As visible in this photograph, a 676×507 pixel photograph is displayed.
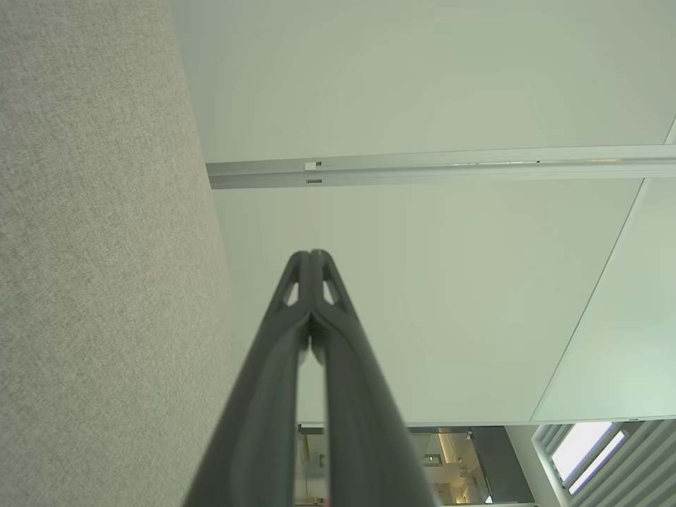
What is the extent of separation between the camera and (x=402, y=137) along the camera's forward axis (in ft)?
2.345

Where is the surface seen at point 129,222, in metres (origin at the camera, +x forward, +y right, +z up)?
(0.232, -0.149, 0.023)

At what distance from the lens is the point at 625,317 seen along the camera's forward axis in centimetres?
98.7

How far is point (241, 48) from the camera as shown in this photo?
61.4 centimetres

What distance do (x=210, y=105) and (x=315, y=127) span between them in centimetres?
22.2

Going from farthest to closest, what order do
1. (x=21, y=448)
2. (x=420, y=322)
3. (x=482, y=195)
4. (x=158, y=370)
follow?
(x=420, y=322), (x=482, y=195), (x=158, y=370), (x=21, y=448)

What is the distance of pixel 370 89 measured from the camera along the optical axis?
2.188 feet

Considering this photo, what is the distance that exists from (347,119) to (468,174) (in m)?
0.285

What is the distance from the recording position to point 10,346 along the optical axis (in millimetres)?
140

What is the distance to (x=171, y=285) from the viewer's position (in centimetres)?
29.3

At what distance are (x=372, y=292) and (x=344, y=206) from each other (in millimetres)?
259

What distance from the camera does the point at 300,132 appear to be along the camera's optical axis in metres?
0.707

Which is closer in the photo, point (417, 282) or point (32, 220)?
point (32, 220)

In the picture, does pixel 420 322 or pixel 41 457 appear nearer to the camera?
pixel 41 457

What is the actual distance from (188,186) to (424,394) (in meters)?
1.064

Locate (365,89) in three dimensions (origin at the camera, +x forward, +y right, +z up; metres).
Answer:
(0.666, 0.058, 0.325)

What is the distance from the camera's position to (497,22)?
61.1 centimetres

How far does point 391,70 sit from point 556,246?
57.2cm

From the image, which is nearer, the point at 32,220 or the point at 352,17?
the point at 32,220

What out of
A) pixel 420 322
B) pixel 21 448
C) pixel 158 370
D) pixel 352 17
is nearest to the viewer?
pixel 21 448

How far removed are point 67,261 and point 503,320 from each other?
102.5cm

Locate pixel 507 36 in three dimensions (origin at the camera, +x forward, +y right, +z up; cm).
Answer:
(62.3, 30.8, 39.4)

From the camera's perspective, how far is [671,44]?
0.640 m
